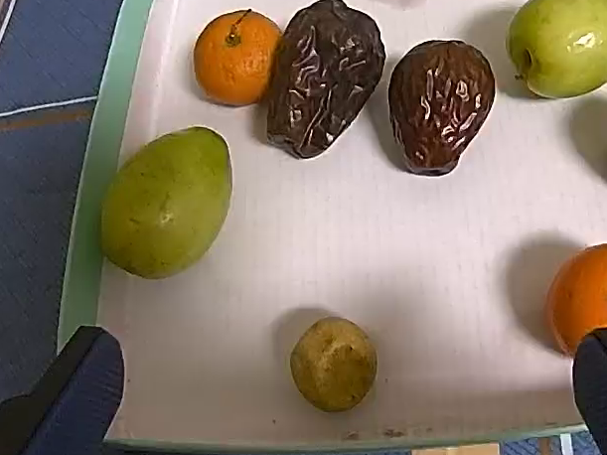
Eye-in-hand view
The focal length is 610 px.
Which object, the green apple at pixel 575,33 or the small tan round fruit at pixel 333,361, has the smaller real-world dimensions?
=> The small tan round fruit.
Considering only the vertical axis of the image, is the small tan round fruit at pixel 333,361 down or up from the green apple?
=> Down.
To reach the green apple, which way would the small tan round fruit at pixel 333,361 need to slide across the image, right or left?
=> Right.
